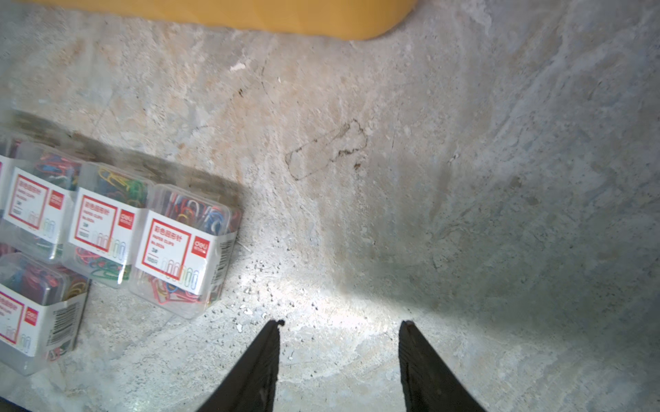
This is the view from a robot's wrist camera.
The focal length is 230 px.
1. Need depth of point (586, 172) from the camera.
0.13 m.
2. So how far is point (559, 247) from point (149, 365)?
0.29 m.
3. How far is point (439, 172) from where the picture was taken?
0.15 m.
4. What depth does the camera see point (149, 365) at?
0.18 m.
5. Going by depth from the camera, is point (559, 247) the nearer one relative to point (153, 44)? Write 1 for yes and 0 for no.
1
